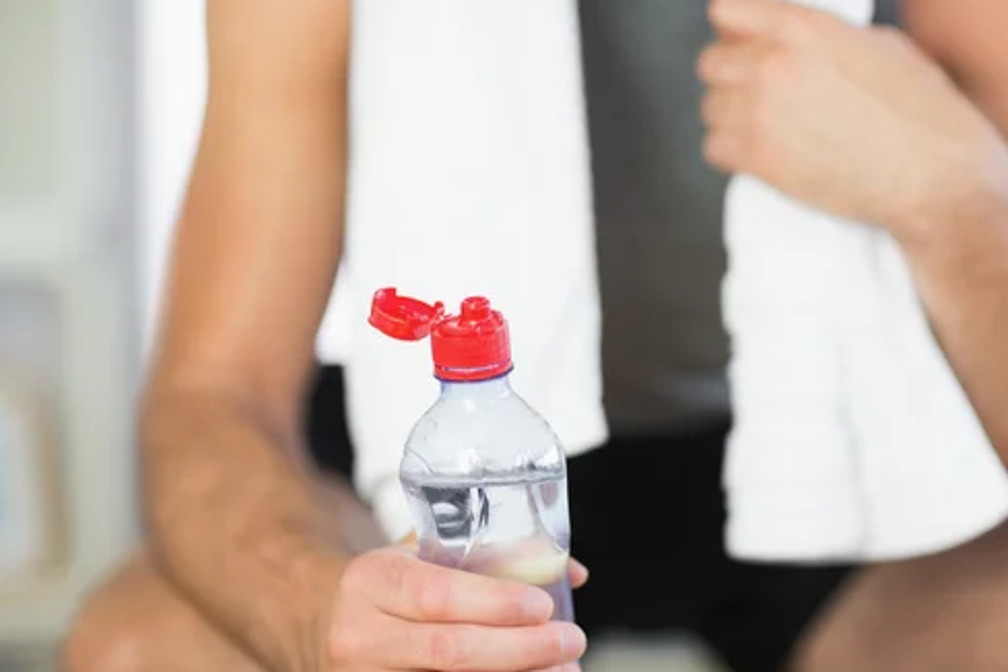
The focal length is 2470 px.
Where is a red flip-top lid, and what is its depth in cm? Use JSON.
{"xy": [448, 334], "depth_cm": 93.4}
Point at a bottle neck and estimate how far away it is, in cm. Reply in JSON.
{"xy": [479, 388], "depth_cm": 97.1}
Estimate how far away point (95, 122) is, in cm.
127.6
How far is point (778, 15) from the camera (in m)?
1.13
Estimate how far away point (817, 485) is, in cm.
114.1
